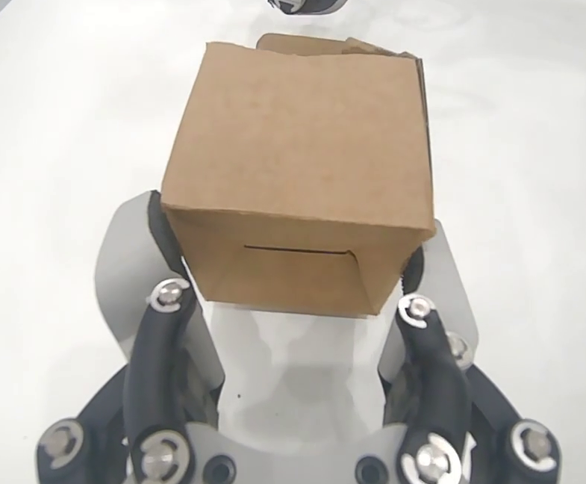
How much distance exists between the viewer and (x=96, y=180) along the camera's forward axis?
0.222 m

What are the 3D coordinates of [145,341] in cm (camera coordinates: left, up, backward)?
(3.2, -2.2, -7.9)

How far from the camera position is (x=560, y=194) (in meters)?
0.202

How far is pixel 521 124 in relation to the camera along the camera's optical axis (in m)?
0.230

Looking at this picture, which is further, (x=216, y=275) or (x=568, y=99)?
(x=568, y=99)

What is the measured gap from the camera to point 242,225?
101 millimetres

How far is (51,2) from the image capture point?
0.333 metres

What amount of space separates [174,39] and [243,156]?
253mm

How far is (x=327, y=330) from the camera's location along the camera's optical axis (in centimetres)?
17.1

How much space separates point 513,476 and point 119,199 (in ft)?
0.721

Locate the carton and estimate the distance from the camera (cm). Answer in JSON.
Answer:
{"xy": [300, 135], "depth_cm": 10.8}

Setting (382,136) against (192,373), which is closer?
(192,373)

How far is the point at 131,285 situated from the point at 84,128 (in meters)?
0.209

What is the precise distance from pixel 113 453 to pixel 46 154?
0.752 ft

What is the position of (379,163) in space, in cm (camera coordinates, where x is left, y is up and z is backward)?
(-2.6, 2.3, -10.5)

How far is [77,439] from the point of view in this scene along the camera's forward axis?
7.1cm

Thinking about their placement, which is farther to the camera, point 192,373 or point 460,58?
point 460,58

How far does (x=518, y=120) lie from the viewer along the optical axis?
233 mm
